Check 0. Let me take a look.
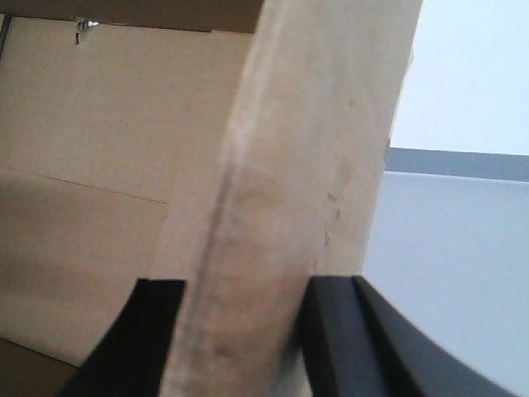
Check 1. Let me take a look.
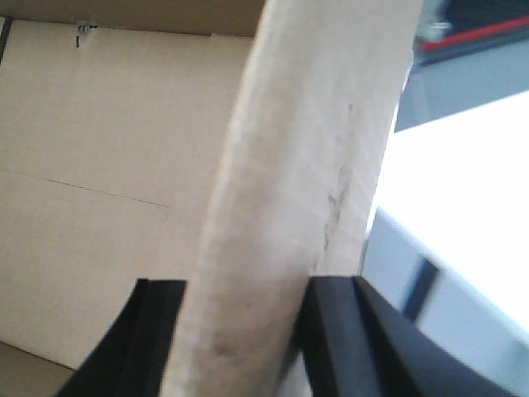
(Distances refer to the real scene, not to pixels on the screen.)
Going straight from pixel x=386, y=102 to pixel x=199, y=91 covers 17.0 centimeters.
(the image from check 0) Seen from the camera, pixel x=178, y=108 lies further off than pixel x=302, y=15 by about 26.9 centimeters.
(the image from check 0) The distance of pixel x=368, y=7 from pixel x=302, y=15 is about 4.5 centimeters.
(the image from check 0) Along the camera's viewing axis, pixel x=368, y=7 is 12.5 centimeters out.
